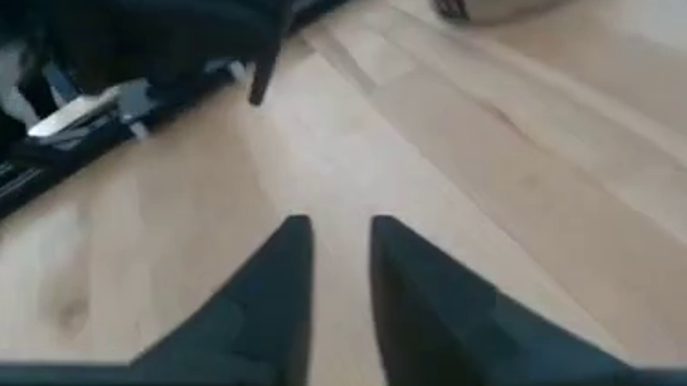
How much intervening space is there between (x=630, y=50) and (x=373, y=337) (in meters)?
0.219

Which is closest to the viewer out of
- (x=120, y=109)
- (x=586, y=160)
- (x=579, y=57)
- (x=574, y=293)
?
(x=574, y=293)

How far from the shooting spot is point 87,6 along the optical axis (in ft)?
0.644

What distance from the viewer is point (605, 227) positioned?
277 mm

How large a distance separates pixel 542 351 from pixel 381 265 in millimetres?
37

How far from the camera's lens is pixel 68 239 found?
1.542 feet

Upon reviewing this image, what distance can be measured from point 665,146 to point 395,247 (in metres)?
0.248

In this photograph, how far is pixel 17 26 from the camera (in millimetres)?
194

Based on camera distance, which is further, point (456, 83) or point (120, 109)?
point (120, 109)

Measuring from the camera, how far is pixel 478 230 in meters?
0.304

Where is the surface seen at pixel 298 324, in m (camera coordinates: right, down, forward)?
(-0.005, 0.015, 0.070)

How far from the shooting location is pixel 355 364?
10.99 inches

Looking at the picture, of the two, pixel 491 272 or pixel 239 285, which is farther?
pixel 491 272

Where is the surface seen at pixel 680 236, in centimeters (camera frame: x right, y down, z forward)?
(13.6, 1.7, 25.9)

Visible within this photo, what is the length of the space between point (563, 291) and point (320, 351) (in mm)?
112

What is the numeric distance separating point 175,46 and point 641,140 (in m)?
0.225

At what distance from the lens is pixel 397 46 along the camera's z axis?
464 mm

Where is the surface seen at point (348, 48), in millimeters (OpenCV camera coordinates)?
(3, -121, 498)

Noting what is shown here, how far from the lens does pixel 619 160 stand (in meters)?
0.299

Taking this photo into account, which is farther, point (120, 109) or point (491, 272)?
point (120, 109)

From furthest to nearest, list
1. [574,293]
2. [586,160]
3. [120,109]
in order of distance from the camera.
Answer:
[120,109] → [586,160] → [574,293]

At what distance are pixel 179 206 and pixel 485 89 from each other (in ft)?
0.753

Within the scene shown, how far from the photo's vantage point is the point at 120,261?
16.40 inches
